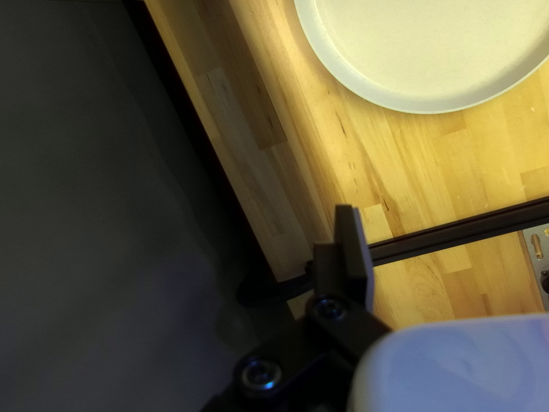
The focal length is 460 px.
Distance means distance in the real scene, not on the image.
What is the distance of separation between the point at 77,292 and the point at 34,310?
0.152 feet

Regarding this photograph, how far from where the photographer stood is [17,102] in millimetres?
432

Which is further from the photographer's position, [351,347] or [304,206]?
[304,206]

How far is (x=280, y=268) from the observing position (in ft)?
1.80

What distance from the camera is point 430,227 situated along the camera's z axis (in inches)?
18.93

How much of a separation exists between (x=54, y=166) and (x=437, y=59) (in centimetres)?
37.5

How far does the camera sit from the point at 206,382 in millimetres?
538

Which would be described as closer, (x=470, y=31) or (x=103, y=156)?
(x=470, y=31)

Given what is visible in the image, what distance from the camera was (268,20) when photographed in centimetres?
44.7

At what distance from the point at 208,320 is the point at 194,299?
0.113 feet

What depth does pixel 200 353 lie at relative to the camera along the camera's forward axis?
0.55 metres

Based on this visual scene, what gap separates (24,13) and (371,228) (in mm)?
420

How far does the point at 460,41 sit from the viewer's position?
1.335ft

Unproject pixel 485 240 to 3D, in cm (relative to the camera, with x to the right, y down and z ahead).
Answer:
(22.6, 3.6, 47.0)

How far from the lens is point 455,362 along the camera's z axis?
68 mm

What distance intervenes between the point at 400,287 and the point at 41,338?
1.193 feet

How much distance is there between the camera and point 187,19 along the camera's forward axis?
0.47 meters

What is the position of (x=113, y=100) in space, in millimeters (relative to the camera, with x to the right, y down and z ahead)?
(-191, -126, 558)

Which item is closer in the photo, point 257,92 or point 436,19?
point 436,19

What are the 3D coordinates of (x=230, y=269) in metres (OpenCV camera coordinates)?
(-0.065, 0.094, 0.674)

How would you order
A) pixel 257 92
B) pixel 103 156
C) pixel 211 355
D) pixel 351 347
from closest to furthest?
pixel 351 347 → pixel 257 92 → pixel 103 156 → pixel 211 355

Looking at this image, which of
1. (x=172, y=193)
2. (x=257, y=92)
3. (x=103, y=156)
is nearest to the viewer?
(x=257, y=92)

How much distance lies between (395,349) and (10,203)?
0.40 m
